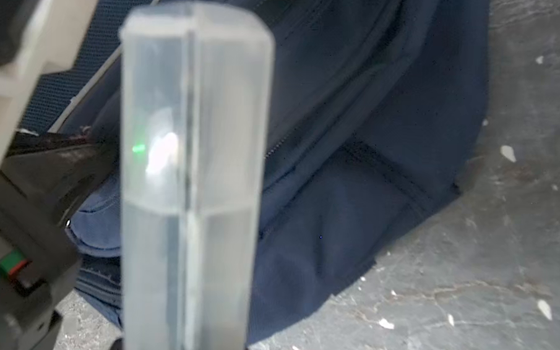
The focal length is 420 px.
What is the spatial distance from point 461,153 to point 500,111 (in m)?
0.029

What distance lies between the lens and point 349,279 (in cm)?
19.5

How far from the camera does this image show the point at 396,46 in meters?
0.160

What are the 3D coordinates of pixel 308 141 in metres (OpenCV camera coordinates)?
(0.009, -0.013, 0.169)

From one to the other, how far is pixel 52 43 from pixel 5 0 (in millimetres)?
16

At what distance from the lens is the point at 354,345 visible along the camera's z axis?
22.3cm

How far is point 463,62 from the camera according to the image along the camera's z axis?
187mm

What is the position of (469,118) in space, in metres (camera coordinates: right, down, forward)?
(0.073, -0.023, 0.189)

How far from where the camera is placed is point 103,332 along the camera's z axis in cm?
30.6

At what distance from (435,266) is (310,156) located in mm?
79

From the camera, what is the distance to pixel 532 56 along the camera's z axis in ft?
0.650

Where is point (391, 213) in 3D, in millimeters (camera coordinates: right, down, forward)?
(41, 13, 182)

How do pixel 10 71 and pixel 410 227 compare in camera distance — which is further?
pixel 410 227

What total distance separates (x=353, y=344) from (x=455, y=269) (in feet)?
0.190

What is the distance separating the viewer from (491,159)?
0.203 meters

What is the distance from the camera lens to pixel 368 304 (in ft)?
0.726

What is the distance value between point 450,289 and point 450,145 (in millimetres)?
60

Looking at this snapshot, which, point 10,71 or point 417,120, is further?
point 417,120

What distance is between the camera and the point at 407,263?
0.215 m

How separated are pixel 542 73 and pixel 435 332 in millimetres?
111
